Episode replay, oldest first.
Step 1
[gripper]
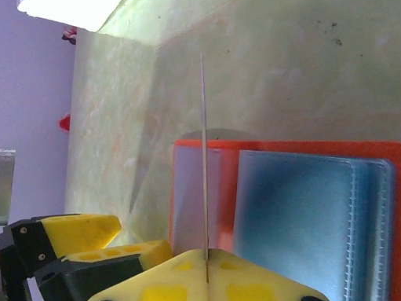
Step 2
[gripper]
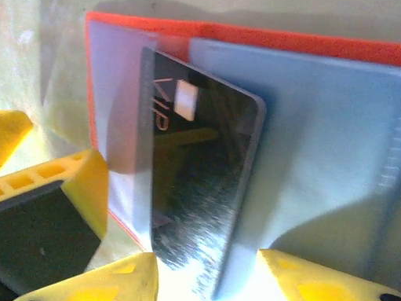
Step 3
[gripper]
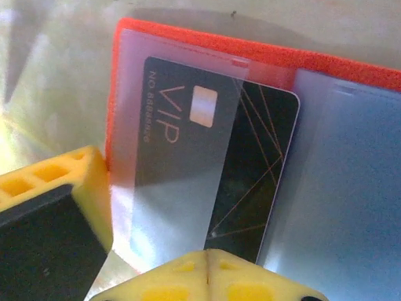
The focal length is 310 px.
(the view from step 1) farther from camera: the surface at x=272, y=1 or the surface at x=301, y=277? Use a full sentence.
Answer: As for the surface at x=272, y=1 and the surface at x=301, y=277, the farther away is the surface at x=272, y=1.
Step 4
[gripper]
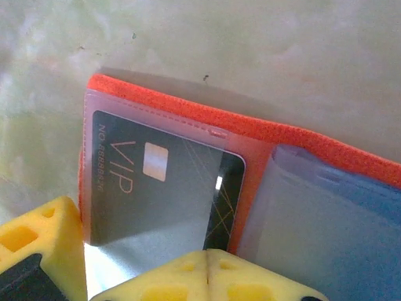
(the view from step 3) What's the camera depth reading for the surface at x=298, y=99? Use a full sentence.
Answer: The range from the camera to the surface at x=298, y=99 is 0.082 m.
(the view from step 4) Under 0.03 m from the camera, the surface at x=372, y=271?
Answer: no
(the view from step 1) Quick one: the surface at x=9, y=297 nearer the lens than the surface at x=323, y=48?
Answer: no
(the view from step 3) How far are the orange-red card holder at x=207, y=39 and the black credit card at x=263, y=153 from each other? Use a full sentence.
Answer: The direct distance between the orange-red card holder at x=207, y=39 and the black credit card at x=263, y=153 works out to 0.039 m.
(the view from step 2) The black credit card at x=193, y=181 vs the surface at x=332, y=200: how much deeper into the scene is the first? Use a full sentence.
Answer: The front-to-back separation from the surface at x=332, y=200 back to the black credit card at x=193, y=181 is 0.030 m.
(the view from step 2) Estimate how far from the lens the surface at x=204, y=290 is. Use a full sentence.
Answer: Along the camera's viewing axis, the surface at x=204, y=290 is 0.124 m out.
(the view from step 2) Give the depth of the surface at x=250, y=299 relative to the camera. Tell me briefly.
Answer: The surface at x=250, y=299 is at a depth of 0.110 m.
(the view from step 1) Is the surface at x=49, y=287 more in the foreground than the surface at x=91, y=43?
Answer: yes
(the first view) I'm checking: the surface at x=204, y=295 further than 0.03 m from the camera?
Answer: yes
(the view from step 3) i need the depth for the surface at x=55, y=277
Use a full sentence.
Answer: The z-distance from the camera to the surface at x=55, y=277 is 0.096 m.
